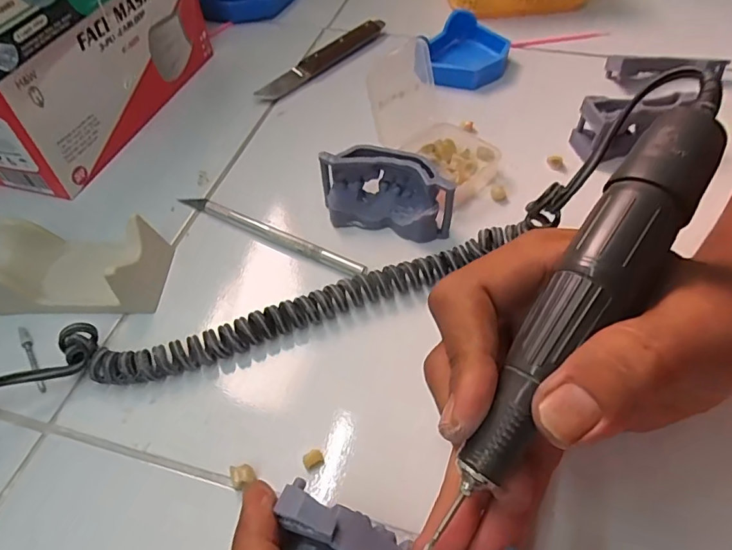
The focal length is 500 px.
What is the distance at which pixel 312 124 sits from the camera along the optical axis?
1.331 ft

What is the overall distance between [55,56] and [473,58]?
311 millimetres

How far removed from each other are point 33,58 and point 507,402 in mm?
308

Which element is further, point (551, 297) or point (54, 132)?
point (54, 132)

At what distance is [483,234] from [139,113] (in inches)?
10.72

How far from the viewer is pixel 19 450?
228 millimetres

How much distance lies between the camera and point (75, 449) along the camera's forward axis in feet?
0.747

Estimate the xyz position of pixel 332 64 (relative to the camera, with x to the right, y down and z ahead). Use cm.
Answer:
(-2.8, -17.8, 41.9)

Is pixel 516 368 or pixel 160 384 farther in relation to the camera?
pixel 160 384

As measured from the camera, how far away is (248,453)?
0.743 ft

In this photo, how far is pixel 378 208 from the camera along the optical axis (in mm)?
298

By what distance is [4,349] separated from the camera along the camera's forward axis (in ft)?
0.848

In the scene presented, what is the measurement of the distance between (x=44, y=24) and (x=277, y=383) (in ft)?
0.776

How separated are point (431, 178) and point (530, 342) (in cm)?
13.5

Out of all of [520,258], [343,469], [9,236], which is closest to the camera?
[520,258]

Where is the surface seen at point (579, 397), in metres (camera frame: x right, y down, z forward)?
(0.062, 0.035, 0.143)

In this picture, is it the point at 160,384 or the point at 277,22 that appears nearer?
the point at 160,384

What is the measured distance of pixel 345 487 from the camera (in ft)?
0.698

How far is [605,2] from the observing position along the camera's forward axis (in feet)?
1.560

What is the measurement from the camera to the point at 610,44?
44.9 centimetres

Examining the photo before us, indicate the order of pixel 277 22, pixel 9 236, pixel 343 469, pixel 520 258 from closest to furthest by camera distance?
pixel 520 258 < pixel 343 469 < pixel 9 236 < pixel 277 22

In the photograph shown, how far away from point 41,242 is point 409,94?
237 millimetres

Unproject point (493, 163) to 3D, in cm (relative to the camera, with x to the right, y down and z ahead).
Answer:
(8.5, -7.4, 33.0)
